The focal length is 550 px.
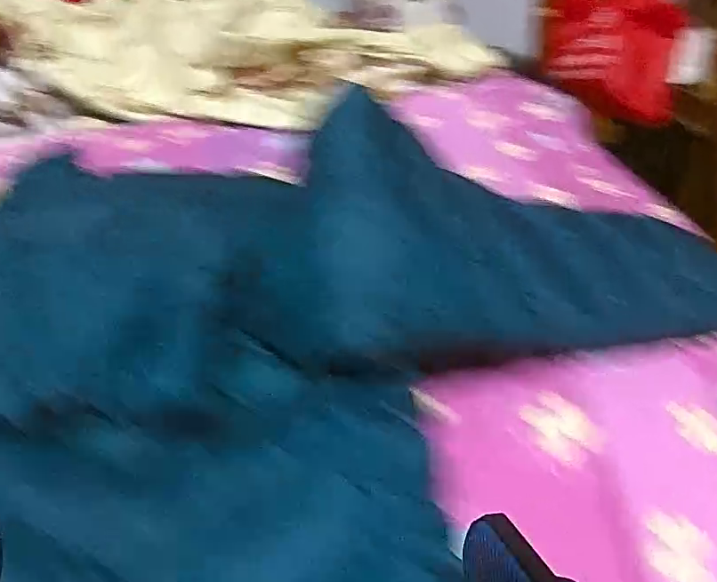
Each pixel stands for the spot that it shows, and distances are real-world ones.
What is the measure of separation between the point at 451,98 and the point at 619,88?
0.457 meters

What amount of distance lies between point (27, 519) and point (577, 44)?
4.236 feet

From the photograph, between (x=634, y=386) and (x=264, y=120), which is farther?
(x=264, y=120)

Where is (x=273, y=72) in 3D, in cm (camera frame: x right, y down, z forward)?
(-12.4, -36.5, 85.5)

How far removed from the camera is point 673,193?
1039mm

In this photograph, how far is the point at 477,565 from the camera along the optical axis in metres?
0.106

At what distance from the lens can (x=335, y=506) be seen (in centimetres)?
19.4

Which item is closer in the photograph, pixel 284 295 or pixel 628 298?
pixel 284 295

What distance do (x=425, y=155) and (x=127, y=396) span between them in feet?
0.797

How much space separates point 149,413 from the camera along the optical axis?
234 mm

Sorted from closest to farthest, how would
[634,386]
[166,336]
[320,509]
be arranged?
[320,509]
[166,336]
[634,386]

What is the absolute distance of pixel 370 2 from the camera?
1070 mm

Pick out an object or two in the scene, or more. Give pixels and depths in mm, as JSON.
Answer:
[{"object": "jacket", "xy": [130, 354], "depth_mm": 255}, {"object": "yellow blanket", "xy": [183, 59], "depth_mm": 853}, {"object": "red bag", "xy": [612, 43], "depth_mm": 963}]

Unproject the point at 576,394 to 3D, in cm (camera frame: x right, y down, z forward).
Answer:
(13.0, 5.6, 30.1)

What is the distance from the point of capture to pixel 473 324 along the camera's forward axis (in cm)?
28.1

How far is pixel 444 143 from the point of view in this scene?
0.632 m

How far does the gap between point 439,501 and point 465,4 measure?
1221 mm

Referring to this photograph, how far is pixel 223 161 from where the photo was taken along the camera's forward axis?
0.555m
